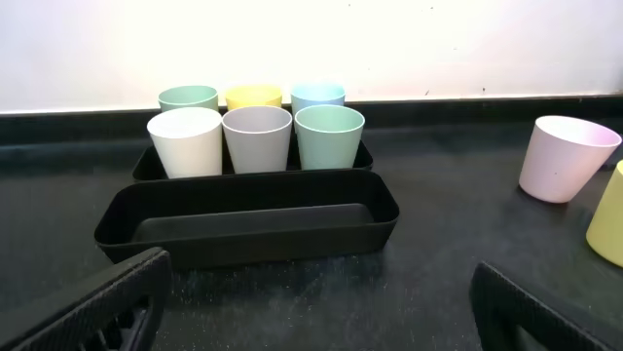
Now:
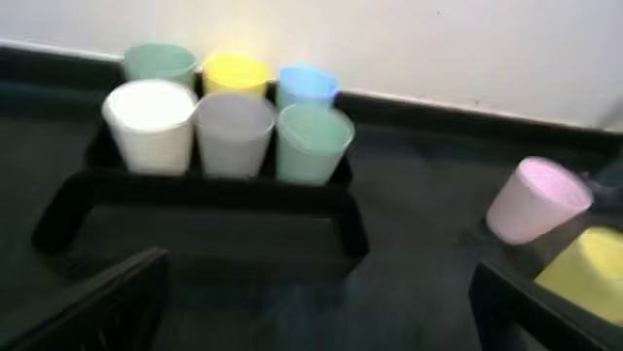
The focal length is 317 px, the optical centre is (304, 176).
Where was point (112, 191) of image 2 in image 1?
[157, 200]
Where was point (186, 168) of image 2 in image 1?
[219, 174]
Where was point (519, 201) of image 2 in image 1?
[544, 155]
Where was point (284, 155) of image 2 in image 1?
[305, 147]
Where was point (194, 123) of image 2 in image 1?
[221, 129]
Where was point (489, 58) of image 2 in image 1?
[482, 45]
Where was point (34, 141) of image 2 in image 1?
[91, 180]
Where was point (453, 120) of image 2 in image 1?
[464, 109]
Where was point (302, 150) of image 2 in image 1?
[318, 135]
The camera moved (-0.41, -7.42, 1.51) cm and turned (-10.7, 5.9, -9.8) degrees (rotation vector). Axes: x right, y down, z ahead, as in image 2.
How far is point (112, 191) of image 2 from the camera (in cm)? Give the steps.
Match in image 1: (157, 200)
Lens distortion: small
Without the rotation = (157, 200) rotated by (10.7, -5.9, 9.8) degrees = (116, 110)
Shift in y = 110 - 191 = -81 px
Pixels from centre = 110 - 176 = -66 px
Depth = (focal length * move down - pixels from centre * move ahead) / shift = (317 * (-7.42) - (-66) * 1.51) / (-81) = (-2352.14 - (-99.66)) / (-81) = -2252.48 / (-81) = 27.8 cm
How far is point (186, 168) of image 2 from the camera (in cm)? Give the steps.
Match in image 1: (219, 174)
Lens distortion: small
Without the rotation = (219, 174) rotated by (10.7, -5.9, 9.8) degrees = (187, 95)
Shift in y = 95 - 168 = -73 px
Pixels from centre = 95 - 176 = -81 px
Depth = (focal length * move down - pixels from centre * move ahead) / shift = (317 * (-7.42) - (-81) * 1.51) / (-73) = (-2352.14 - (-122.31)) / (-73) = -2229.83 / (-73) = 30.5 cm
